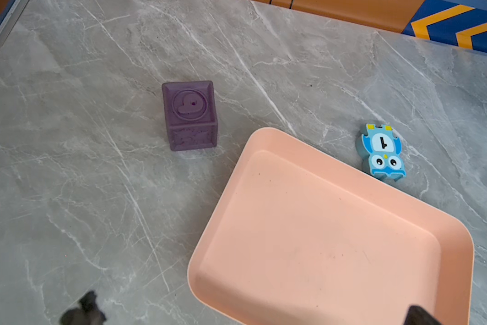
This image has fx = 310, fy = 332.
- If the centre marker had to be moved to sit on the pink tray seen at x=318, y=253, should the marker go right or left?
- right
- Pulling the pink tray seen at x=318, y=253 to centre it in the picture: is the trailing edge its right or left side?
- right
